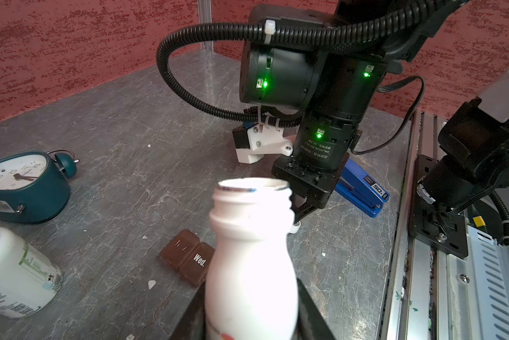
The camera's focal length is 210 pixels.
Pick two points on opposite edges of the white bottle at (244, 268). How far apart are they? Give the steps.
Real size ≈ 2.9 cm
Opposite edges: (209, 268), (293, 268)
Size in pixels = 293 - 209 = 84 px
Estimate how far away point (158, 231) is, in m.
0.284
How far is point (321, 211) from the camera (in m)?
0.324
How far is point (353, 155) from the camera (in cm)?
42.0
